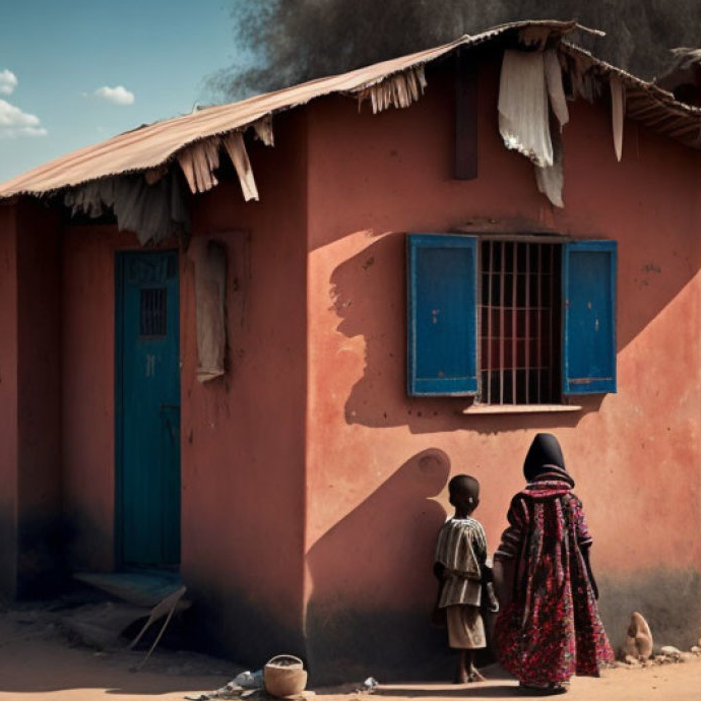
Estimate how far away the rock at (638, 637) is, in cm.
830.5
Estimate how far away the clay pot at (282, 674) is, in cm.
715.2
